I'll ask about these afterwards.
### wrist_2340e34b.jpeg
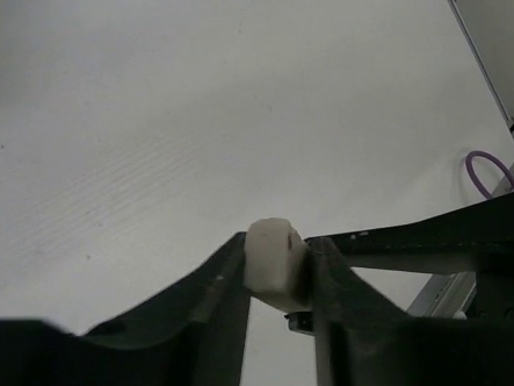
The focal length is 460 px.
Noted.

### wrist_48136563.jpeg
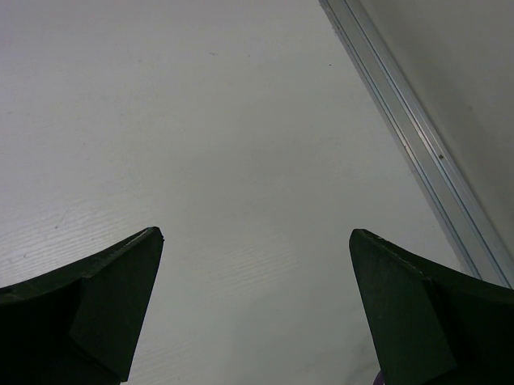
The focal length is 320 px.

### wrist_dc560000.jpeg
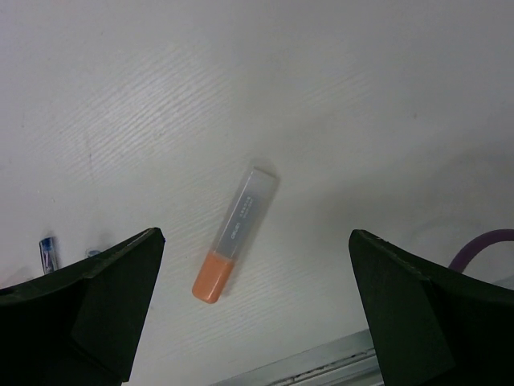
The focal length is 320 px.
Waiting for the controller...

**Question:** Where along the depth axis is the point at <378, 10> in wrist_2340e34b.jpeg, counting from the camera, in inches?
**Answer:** 19.6 inches from the camera.

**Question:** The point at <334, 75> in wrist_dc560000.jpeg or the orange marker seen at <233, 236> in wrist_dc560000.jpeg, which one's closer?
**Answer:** Going with the point at <334, 75> in wrist_dc560000.jpeg.

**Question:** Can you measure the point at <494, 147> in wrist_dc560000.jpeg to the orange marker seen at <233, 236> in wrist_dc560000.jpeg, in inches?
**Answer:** Best guess: 7.9 inches.

